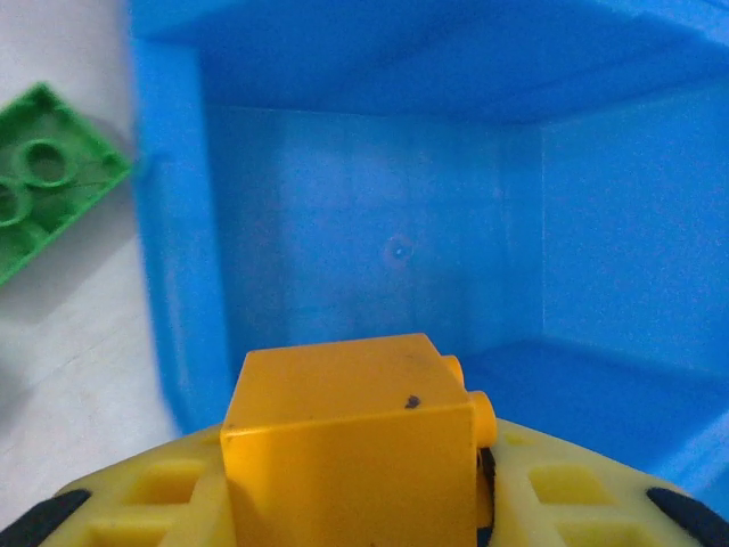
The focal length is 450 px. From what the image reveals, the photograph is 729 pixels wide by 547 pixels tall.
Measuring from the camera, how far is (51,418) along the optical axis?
14.7 cm

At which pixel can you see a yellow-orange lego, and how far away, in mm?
[347,446], 67 mm

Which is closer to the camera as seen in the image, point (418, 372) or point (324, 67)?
point (418, 372)

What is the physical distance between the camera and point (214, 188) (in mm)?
167

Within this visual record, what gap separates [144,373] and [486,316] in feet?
0.565

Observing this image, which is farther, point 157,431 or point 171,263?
point 157,431

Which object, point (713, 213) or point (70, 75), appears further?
point (713, 213)

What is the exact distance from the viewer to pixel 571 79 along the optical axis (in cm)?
17.1

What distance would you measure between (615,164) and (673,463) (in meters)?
0.145

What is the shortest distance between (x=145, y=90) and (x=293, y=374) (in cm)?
7.9

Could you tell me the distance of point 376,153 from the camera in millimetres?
202

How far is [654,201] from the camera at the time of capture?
216mm

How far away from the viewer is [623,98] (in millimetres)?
209

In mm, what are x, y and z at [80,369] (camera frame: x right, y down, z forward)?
(-95, 32, 151)

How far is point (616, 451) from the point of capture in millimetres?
154

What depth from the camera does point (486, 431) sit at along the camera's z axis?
0.242 feet

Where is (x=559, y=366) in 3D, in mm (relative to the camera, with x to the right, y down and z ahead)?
(103, 47, 228)

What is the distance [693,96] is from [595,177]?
0.175 ft
